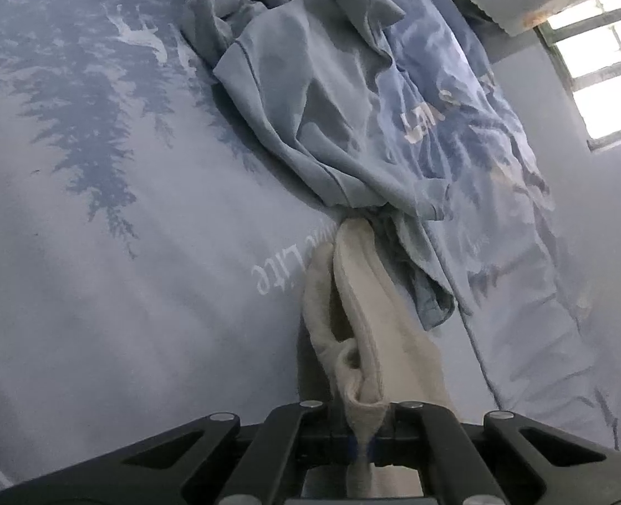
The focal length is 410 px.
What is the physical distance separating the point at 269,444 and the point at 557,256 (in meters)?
1.265

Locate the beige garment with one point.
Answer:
(373,316)

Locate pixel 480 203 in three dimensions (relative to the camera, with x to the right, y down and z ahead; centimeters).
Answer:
(37.9, -11.5, 87.5)

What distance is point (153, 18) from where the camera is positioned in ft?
0.899

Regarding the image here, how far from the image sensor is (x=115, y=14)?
0.791ft

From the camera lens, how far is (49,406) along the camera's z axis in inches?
5.38

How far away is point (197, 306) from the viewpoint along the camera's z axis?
0.225 m

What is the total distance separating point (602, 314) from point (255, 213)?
5.008ft

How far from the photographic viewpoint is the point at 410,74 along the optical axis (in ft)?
2.917

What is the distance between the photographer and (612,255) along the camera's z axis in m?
1.220

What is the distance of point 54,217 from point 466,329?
69.2 cm

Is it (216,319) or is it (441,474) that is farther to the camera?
(216,319)

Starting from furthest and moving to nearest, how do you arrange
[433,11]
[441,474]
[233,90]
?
[433,11]
[233,90]
[441,474]

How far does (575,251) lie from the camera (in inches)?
49.81

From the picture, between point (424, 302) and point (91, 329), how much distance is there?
0.423 metres

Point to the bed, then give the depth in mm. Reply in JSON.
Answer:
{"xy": [62, 255], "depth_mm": 166}

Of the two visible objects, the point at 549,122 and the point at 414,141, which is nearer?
the point at 414,141

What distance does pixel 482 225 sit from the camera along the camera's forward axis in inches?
34.30

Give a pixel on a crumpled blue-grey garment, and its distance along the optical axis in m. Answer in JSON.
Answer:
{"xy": [329, 77], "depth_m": 0.388}

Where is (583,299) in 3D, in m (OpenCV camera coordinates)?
(0.889, 0.142, 1.144)
